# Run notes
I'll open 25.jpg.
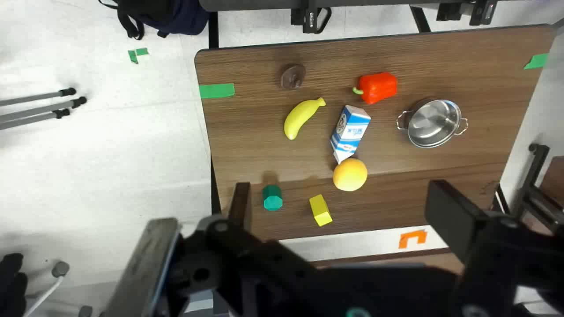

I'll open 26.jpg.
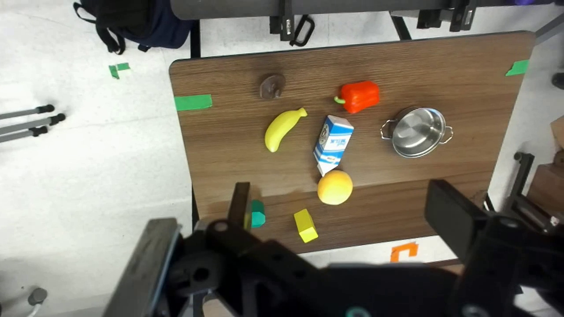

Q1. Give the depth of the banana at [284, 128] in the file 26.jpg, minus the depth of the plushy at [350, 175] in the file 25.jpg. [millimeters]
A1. -93 mm

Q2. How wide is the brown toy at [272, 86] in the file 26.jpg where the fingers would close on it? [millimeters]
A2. 41 mm

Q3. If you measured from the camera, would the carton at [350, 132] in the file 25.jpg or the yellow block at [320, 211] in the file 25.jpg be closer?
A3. the carton

